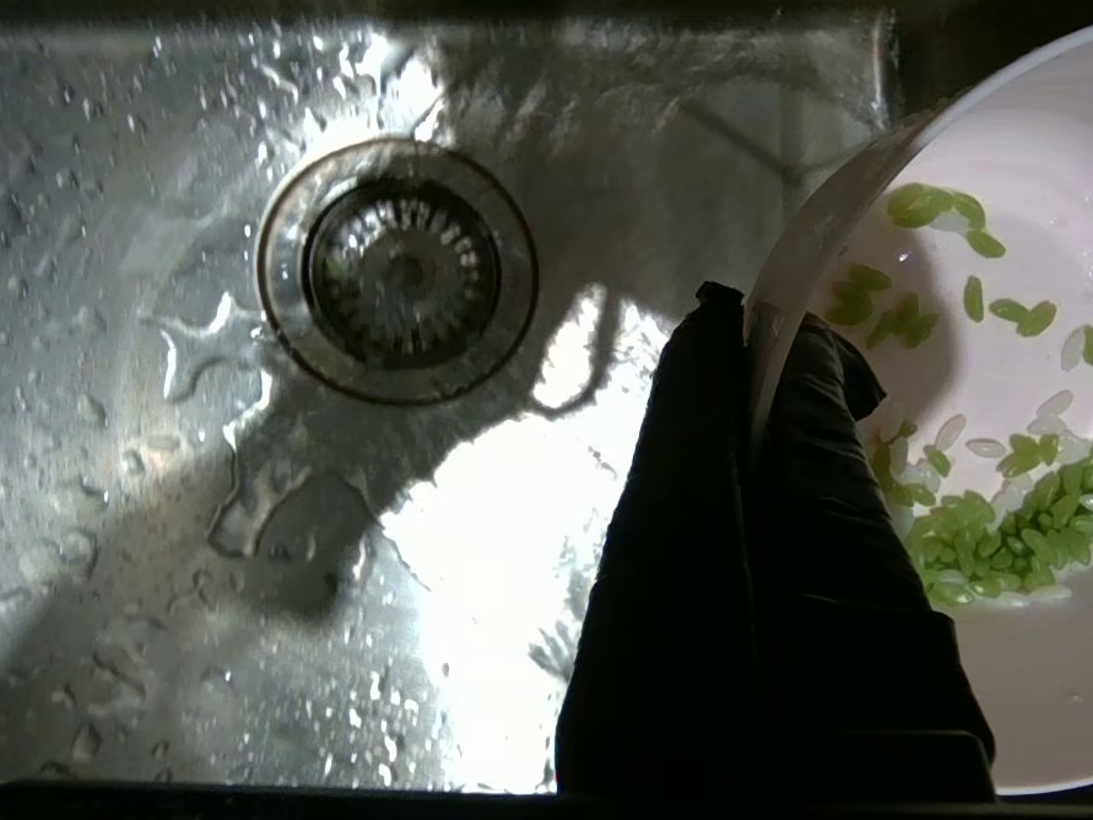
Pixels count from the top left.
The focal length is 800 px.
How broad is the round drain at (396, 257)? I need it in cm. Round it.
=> 12 centimetres
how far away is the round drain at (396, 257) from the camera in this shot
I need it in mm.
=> 351 millimetres
